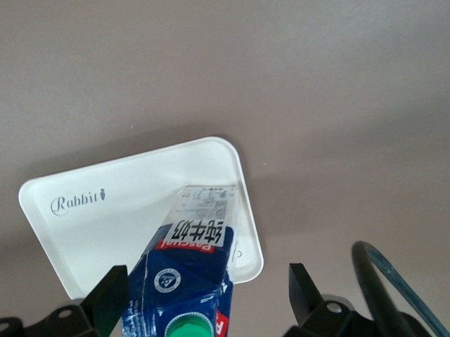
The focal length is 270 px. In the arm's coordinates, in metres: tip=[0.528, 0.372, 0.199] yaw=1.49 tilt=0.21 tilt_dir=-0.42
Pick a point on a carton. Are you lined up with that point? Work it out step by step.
Carton: at (187, 281)
Spot straight below the gripper: (208, 268)
Offset right in the picture ≈ -0.010 m
Offset up in the picture ≈ 0.003 m
Picture right, in the arm's axes = (cos(yaw), sin(yaw)) = (cos(1.49), sin(1.49)) = (0.081, 0.997)
Picture up, in the arm's axes = (-sin(yaw), cos(yaw)) = (-0.997, 0.081)
Move = offset right × picture right + offset up × picture up = -0.010 × (0.081, 0.997) + 0.003 × (-0.997, 0.081) = (-0.004, -0.010) m
New position = tip + move = (0.528, 0.372) + (-0.004, -0.010) = (0.524, 0.362) m
Length of the move = √((-0.004)² + (-0.010)²) = 0.011 m
Lined up (within 0.02 m)? 0.011 < 0.02, so yes
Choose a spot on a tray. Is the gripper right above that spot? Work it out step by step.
Tray: at (105, 189)
Spot straight below the gripper: (208, 268)
Offset right in the picture ≈ -0.162 m
Offset up in the picture ≈ -0.028 m, ignoring height (the point only appears above the landing spot because of the viewpoint)
Picture right, in the arm's axes = (cos(yaw), sin(yaw)) = (cos(1.49), sin(1.49)) = (0.081, 0.997)
Picture up, in the arm's axes = (-sin(yaw), cos(yaw)) = (-0.997, 0.081)
Move = offset right × picture right + offset up × picture up = -0.162 × (0.081, 0.997) + (-0.028) × (-0.997, 0.081) = (0.015, -0.164) m
New position = tip + move = (0.528, 0.372) + (0.015, -0.164) = (0.543, 0.208) m
Length of the move = √(0.015² + (-0.164)²) = 0.165 m
Lined up (within 0.02 m)? 0.165 ≥ 0.02, so no
